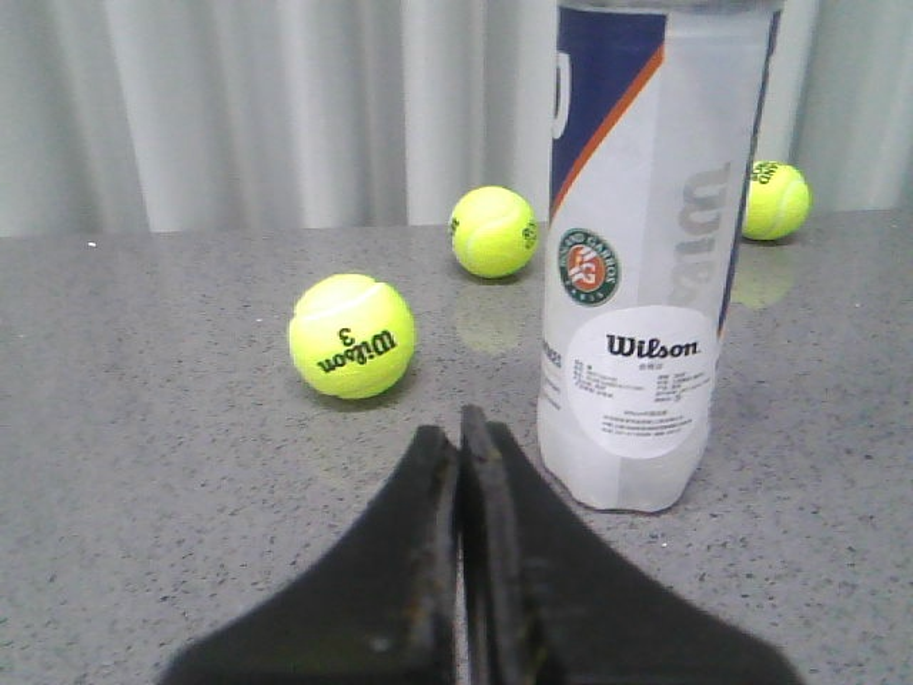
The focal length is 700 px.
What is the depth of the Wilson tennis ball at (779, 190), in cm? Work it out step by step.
True size ~ 6.1 cm
Edge pixels: (772, 239), (784, 164)
Apparent size = sqrt((784 - 772)**2 + (239 - 164)**2) = 76 px
Distance from the camera = focal length * true size / apparent size = 700 * 6.1 / 76 = 56.2 cm
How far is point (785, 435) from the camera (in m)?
0.36
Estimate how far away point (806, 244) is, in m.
0.60
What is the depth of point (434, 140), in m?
0.61
